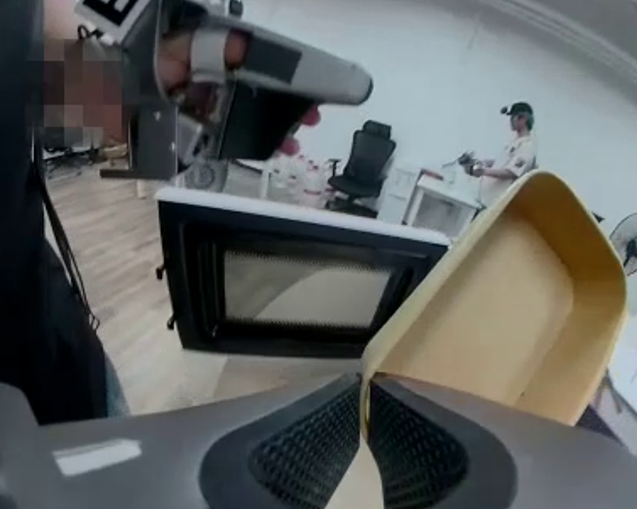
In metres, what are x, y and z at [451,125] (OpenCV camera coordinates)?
(1.527, -1.552, 2.563)

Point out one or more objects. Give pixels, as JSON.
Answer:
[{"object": "container", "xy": [524, 306]}]

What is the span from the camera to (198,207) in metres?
0.26

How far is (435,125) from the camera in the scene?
2655 mm

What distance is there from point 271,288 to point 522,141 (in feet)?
7.98

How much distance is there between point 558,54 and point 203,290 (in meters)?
3.87

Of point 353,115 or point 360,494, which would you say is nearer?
point 360,494

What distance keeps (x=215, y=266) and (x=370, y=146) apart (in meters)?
3.05

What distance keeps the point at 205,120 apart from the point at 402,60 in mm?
3454

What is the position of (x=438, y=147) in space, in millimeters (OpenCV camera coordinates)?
(1413, -1314, 2729)

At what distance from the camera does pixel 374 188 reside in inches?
116.98

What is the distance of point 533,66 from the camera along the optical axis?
185.7 cm

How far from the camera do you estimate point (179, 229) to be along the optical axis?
0.905 ft

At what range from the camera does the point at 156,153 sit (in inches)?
5.86

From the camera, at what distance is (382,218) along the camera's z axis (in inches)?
125.04

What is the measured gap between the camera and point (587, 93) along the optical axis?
1627mm

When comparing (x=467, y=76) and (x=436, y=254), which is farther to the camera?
(x=467, y=76)

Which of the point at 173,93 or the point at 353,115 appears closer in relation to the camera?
the point at 173,93
